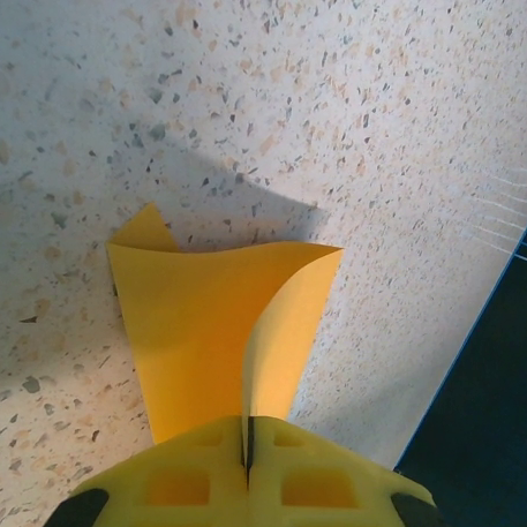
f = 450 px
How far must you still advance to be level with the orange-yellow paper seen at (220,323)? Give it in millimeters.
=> 31 mm.
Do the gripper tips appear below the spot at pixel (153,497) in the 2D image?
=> No.
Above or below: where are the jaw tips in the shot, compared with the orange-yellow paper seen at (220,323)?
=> Below.
